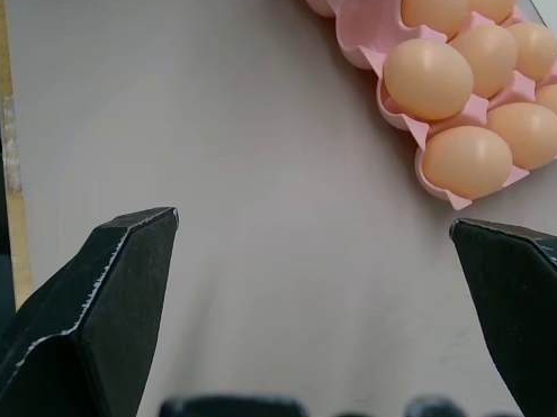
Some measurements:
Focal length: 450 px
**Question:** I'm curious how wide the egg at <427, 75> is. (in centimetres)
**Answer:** 4.4

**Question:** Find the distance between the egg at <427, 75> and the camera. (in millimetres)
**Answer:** 221

